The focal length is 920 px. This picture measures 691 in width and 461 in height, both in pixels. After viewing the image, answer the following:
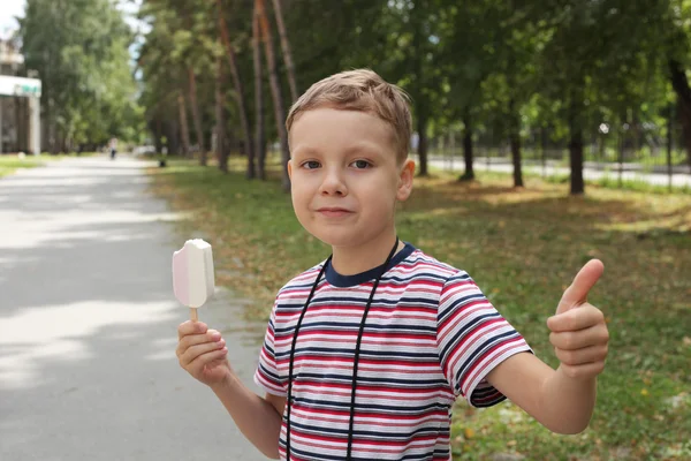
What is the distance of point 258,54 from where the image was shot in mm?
30594

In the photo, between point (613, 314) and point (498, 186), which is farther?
point (498, 186)

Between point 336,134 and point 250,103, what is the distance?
3826cm

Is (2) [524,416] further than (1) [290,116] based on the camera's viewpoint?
Yes

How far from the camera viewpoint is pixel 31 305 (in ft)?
30.2

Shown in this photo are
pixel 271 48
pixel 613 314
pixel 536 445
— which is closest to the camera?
pixel 536 445

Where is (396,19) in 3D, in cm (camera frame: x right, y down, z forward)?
(141, -582, 2520)

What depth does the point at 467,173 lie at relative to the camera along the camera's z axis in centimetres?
3678

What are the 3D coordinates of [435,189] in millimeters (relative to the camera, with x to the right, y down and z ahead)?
(3128, -1415, 31688)

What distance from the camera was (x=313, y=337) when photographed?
1933 mm

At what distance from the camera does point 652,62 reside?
15406 mm

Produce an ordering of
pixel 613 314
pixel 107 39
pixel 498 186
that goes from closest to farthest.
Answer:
pixel 613 314, pixel 498 186, pixel 107 39

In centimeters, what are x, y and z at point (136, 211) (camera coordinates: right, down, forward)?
(-484, -44, 2122)

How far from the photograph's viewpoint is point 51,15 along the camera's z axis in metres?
71.2

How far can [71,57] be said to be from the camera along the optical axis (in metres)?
70.9

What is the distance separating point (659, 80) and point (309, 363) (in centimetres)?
1798

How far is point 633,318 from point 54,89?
70620 millimetres

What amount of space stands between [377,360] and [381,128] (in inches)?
18.7

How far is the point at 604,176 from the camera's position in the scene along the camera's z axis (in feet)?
106

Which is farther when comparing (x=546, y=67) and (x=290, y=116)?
(x=546, y=67)

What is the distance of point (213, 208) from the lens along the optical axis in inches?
857

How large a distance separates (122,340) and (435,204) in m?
17.3

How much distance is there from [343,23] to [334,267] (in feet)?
65.3
